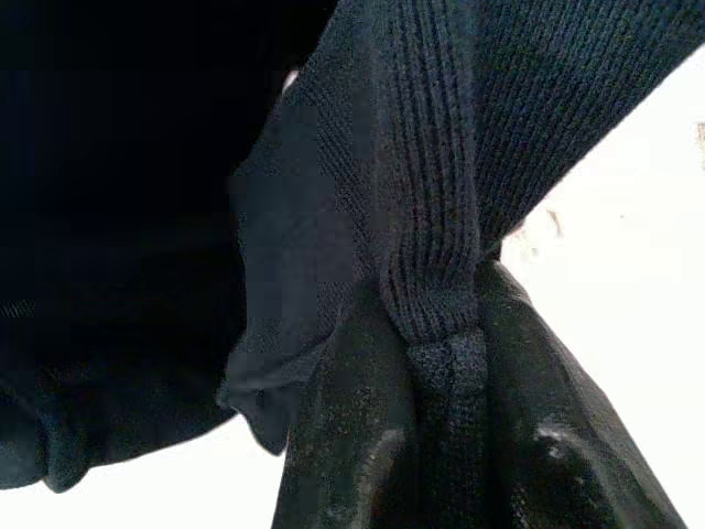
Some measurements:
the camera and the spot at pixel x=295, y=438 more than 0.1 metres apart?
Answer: no
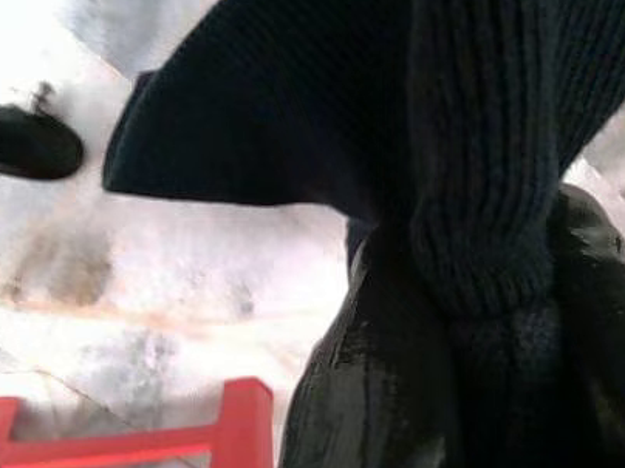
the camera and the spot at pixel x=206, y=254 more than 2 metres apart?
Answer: no
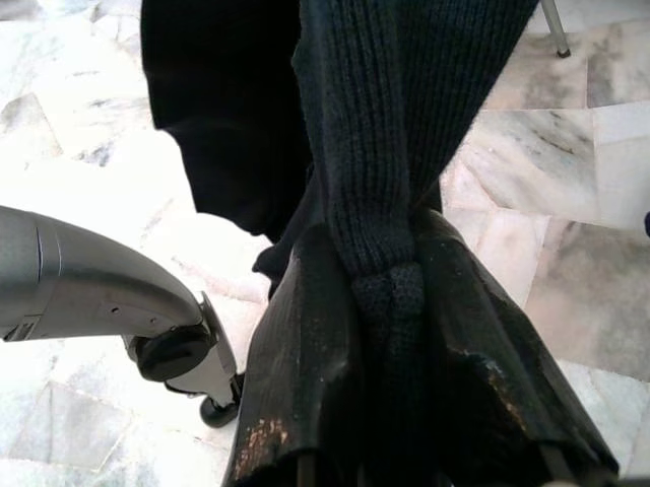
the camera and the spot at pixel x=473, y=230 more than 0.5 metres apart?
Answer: yes
